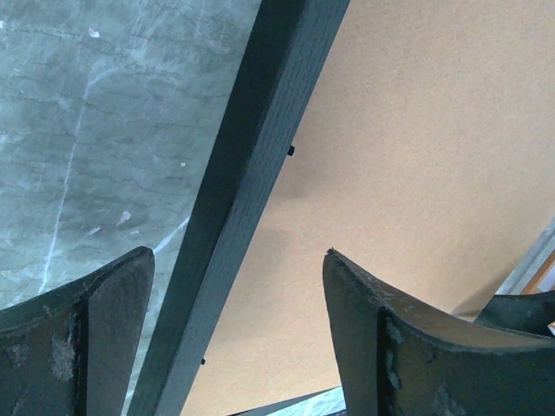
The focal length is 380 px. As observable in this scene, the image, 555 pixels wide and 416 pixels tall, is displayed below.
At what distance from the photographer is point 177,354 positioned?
184mm

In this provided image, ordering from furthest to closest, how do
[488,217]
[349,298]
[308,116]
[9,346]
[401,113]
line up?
[488,217] → [401,113] → [308,116] → [349,298] → [9,346]

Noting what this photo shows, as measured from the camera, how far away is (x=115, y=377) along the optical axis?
106mm

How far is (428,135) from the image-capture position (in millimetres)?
212

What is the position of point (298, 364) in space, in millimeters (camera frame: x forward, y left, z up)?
(271, -15, -113)

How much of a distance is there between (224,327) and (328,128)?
11.9 centimetres

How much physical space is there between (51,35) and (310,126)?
101 mm

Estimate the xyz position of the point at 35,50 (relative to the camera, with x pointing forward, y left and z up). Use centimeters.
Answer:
(10.7, 7.3, 4.7)

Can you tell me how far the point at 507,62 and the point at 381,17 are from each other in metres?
0.103

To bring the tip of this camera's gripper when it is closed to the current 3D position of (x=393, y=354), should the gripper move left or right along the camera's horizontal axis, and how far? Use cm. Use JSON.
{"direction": "right", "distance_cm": 4.0}

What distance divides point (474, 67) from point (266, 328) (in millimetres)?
186

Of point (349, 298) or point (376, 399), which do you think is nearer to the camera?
point (376, 399)

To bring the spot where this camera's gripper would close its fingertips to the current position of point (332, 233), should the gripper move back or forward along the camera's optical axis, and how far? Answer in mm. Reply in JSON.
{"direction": "forward", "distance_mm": 63}

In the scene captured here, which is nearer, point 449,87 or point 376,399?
point 376,399

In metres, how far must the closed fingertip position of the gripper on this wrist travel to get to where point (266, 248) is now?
0.043

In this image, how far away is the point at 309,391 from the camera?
30.5cm

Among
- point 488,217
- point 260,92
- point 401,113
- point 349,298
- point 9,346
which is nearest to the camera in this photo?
point 9,346

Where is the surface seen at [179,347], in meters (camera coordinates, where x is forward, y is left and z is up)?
(0.182, 0.049, -0.070)

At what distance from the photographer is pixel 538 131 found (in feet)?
0.922

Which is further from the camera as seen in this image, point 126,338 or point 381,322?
point 126,338

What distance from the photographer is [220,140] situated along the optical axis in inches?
6.15

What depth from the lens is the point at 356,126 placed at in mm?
180

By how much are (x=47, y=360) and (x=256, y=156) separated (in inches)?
3.85

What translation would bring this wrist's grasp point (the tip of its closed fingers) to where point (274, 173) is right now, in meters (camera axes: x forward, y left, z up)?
(0.009, -0.015, 0.033)

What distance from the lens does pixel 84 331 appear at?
8.5 centimetres

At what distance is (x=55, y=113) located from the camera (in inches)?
4.67

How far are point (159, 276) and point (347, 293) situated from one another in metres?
0.107
